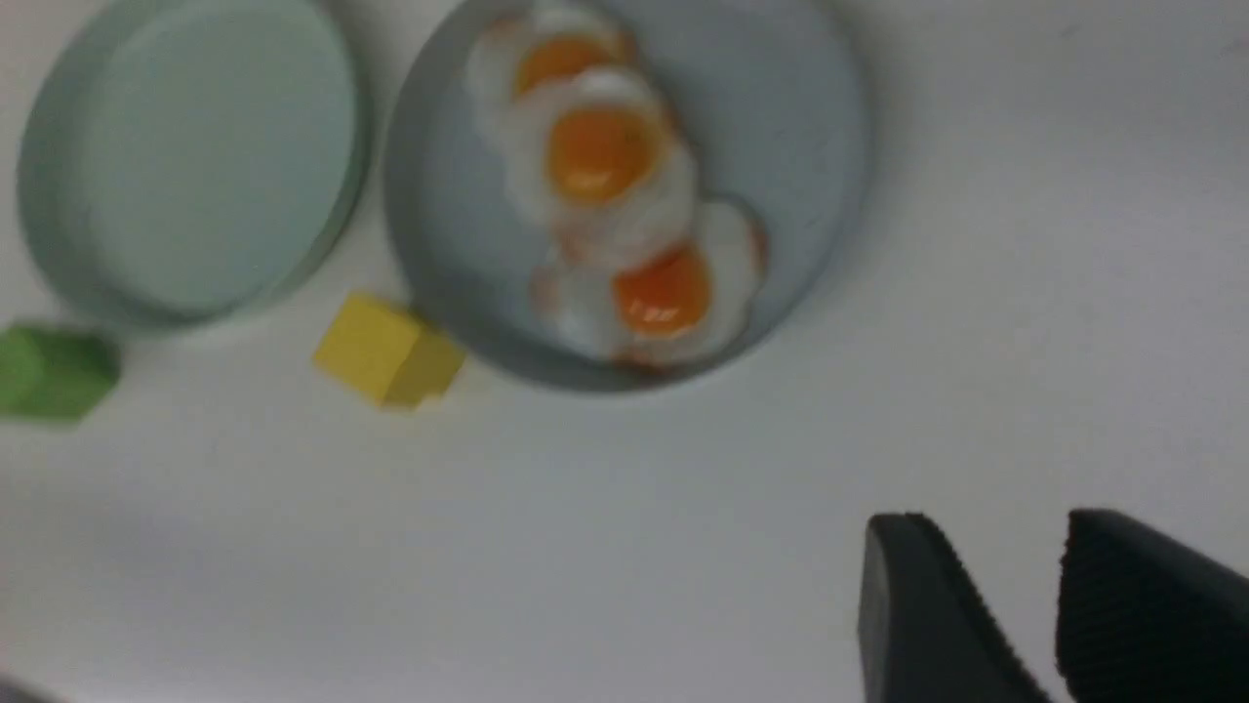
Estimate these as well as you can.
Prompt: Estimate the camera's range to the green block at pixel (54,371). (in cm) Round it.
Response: 38 centimeters

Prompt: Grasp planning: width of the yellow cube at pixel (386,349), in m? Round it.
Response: 0.05 meters

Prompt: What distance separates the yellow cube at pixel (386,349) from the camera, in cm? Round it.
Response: 33 centimeters

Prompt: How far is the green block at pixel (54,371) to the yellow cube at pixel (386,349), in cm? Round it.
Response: 16 centimeters

